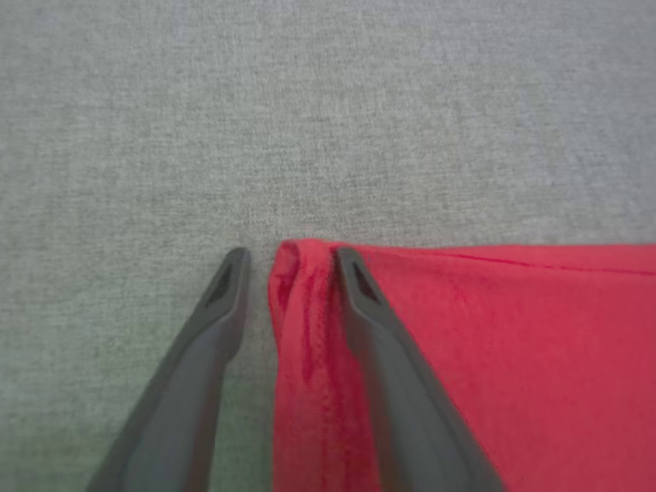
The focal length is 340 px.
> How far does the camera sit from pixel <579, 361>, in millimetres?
approximately 103 millimetres
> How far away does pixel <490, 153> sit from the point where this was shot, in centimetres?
approximately 11.1 centimetres
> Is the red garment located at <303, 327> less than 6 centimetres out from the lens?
no
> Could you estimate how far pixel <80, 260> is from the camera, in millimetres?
approximately 89 millimetres
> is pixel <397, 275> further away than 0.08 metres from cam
yes
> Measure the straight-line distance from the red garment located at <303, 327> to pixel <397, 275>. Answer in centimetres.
approximately 3.2 centimetres
